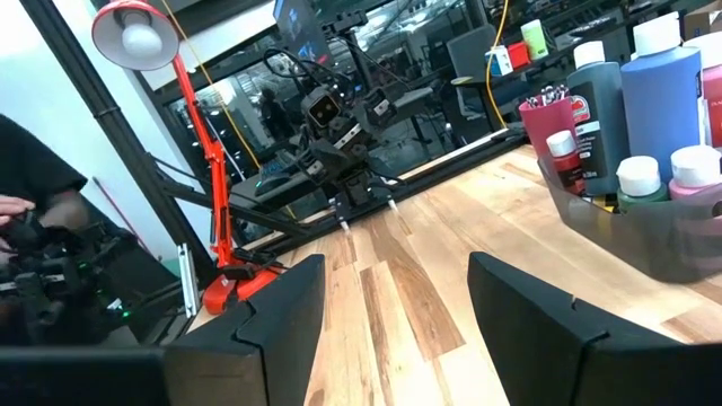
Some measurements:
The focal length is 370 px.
Camera-to-paintbrushes seen at (551, 96) range in cm?
The depth is 50.5 centimeters.
Camera-to-point (217, 166) range in cm?
The depth is 71.8 centimeters.
Camera-to-point (216, 270) range in cm?
The depth is 75.8 centimeters.
